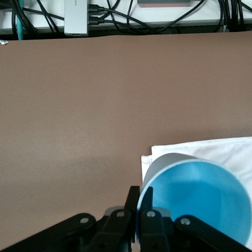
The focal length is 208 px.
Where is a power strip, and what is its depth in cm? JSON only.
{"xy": [78, 17], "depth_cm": 35.3}
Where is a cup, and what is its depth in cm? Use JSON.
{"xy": [200, 204], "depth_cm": 19.0}
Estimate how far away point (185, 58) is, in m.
0.355
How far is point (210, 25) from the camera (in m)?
0.390
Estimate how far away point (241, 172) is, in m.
0.337
